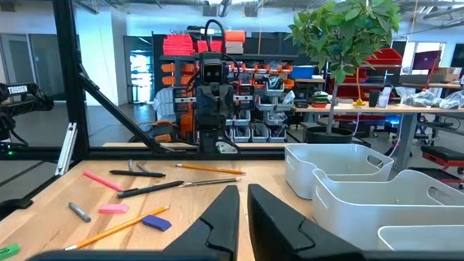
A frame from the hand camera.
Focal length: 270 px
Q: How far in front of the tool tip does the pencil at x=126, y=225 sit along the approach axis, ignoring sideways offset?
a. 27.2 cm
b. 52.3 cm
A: a.
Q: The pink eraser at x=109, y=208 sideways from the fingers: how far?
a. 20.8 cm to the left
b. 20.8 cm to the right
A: a.
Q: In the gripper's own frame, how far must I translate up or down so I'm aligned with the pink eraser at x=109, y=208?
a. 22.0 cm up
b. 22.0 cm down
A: b.
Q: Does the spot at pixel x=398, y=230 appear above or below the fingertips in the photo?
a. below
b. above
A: a.
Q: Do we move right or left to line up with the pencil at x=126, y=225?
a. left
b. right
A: a.
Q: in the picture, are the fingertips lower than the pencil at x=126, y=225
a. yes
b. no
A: b.
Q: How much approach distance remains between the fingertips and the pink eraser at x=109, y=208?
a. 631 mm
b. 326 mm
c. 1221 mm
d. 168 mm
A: b.
